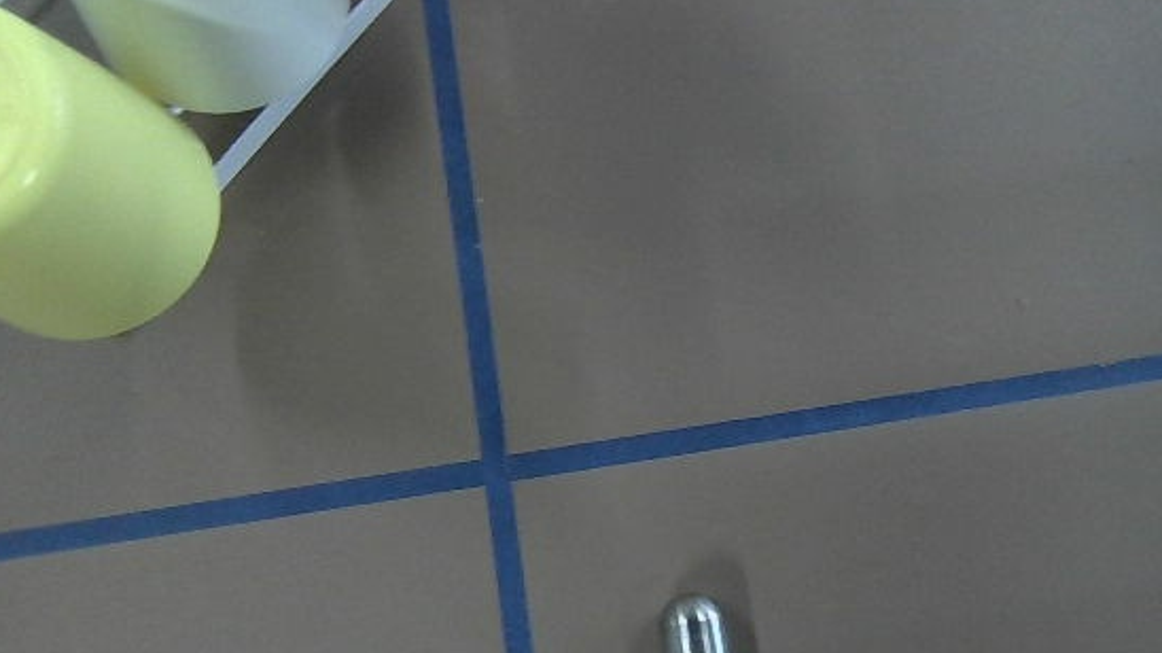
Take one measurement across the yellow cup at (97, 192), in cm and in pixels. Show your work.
Real size ≈ 6.9 cm
Edges: (97, 66), (97, 336)
Apparent size = 336 - 66 = 270 px
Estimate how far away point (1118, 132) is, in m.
0.386
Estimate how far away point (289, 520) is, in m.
0.356
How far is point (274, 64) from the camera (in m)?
0.275
